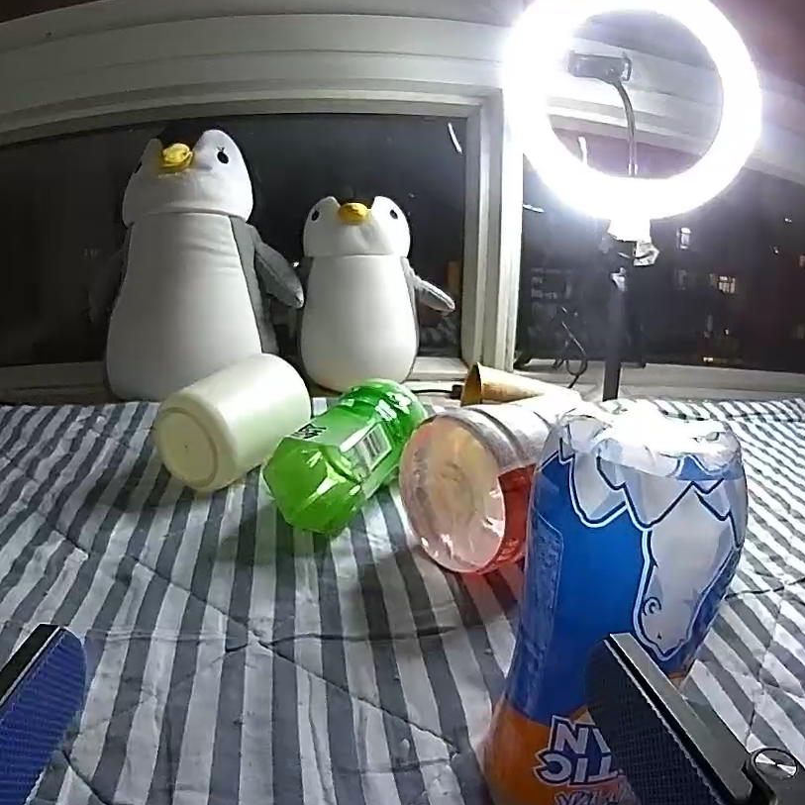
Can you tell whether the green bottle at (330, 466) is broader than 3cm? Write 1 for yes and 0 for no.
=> 1
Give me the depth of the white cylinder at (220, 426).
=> Roughly 38.1cm.
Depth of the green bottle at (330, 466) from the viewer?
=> Somewhere near 33.4cm.
